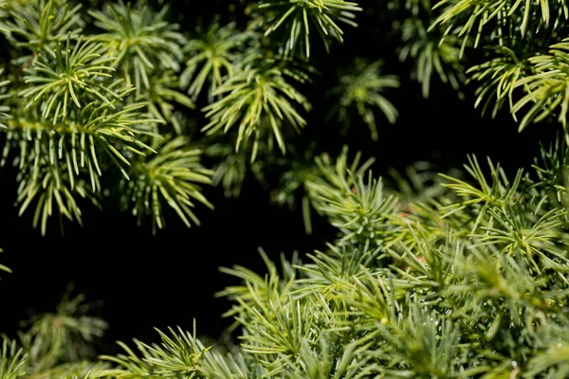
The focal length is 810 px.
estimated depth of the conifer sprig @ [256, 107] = 8 inches.
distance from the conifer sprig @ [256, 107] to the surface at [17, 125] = 2 inches.
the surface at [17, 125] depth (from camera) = 8 inches.
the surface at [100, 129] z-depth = 7 inches.
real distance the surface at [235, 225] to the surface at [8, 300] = 3 inches.
